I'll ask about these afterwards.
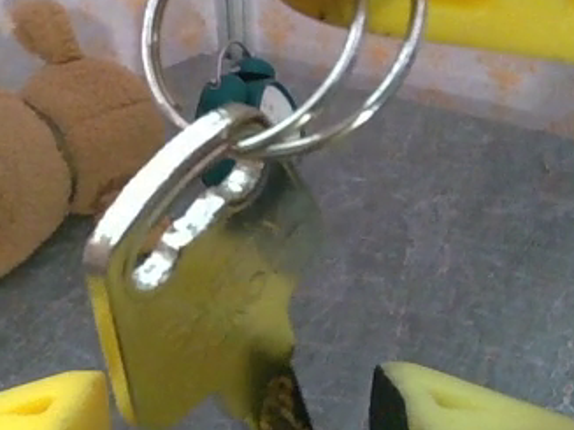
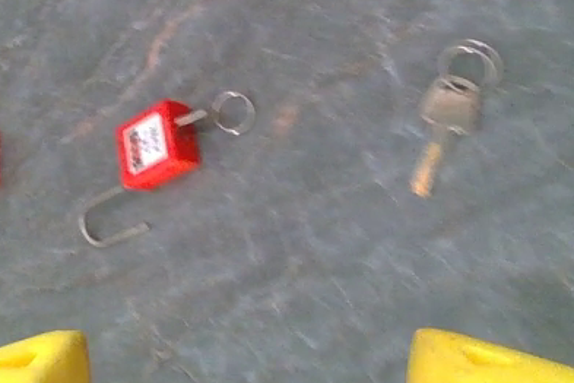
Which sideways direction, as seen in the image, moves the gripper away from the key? Left
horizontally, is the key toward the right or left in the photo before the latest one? Left
